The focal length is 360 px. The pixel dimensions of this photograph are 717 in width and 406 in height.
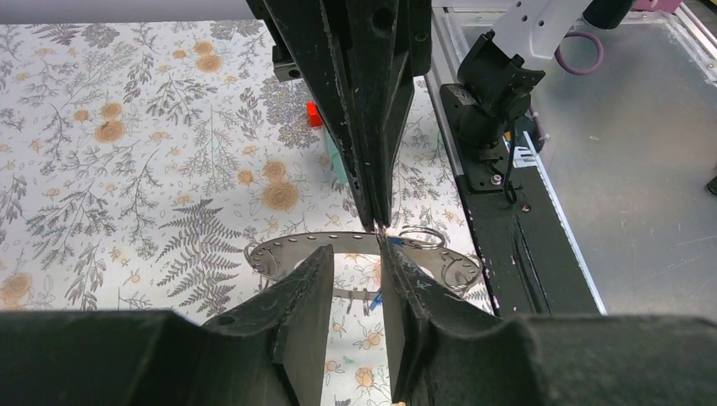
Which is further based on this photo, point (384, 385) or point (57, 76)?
point (57, 76)

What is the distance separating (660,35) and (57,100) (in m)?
1.042

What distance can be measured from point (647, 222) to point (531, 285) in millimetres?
203

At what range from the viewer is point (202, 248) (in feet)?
1.405

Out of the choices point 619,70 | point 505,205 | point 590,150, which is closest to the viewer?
point 505,205

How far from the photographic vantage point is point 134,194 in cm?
45.7

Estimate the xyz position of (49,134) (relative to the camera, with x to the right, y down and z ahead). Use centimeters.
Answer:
(-42.7, -9.9, 49.4)

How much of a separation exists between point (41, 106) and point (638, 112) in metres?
0.913

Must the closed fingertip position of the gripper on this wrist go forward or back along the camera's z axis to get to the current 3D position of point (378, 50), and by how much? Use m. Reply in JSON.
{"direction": "back", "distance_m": 0.025}

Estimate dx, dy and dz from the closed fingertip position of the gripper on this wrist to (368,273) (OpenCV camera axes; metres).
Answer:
(0.011, 0.059, 0.275)

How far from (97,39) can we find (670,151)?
3.038 ft

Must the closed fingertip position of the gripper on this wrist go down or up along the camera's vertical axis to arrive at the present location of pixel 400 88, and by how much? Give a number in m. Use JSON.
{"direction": "up", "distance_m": 0.074}

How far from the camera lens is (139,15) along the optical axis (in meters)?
0.625

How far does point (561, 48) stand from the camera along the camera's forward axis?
644 millimetres

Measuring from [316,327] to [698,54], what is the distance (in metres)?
0.903

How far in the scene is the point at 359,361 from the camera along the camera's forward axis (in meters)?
0.378

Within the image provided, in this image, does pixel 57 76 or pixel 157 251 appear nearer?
pixel 157 251

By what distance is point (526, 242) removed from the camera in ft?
1.488

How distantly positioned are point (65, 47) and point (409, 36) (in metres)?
0.675

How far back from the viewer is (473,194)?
1.593 ft

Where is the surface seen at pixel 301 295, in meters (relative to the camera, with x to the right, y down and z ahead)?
(-0.014, 0.022, 0.089)

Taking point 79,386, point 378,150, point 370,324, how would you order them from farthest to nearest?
point 370,324
point 378,150
point 79,386

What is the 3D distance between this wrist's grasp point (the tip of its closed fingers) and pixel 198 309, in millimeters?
314

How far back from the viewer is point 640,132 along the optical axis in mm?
563

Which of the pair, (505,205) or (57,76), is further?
(57,76)

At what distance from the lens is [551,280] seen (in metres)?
0.432

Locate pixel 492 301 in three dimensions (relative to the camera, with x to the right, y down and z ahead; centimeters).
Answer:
(15.3, 11.0, 41.9)
